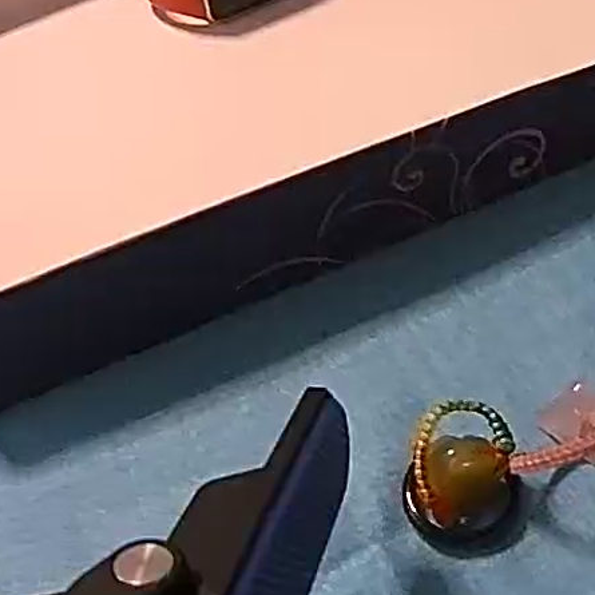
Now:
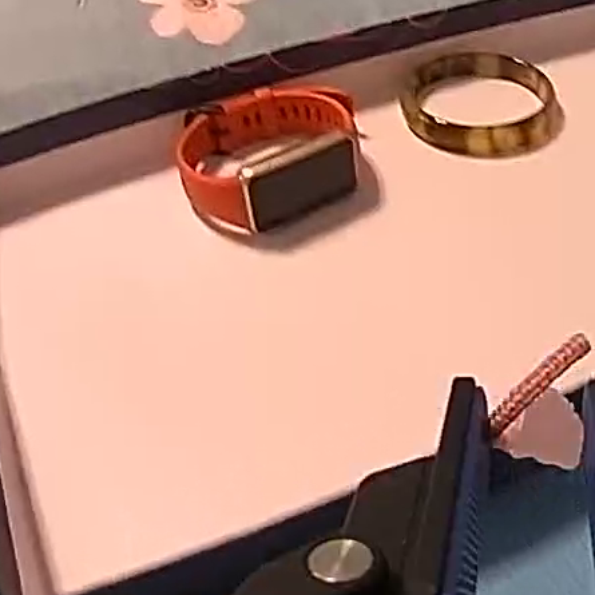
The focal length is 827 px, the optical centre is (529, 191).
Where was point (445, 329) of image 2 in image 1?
[396, 78]
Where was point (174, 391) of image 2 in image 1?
[121, 157]
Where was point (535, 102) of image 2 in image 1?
out of view
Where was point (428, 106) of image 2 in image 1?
out of view
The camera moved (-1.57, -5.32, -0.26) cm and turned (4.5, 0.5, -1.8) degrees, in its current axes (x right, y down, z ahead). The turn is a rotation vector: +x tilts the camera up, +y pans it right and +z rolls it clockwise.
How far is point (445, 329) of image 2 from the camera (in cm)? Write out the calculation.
Match in image 1: (396, 78)
Lens distortion: small
Without the rotation = (396, 78) rotated by (-4.5, -0.5, 1.8) degrees = (392, 139)
Parallax in y = 139 − 329 = -190 px
Pixels from centre = 139 − 191 = -52 px
Depth = (focal length × move down − pixels from centre × move ahead) / parallax = (827 × (-5.32) − (-52) × (-0.26)) / (-190) = (-4399.64 − 13.52) / (-190) = -4413.16 / (-190) = 23.2 cm
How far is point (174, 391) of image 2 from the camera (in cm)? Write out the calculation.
Match in image 1: (121, 157)
Lens distortion: too large to triangulate
Estimated depth ≈ 21.3 cm
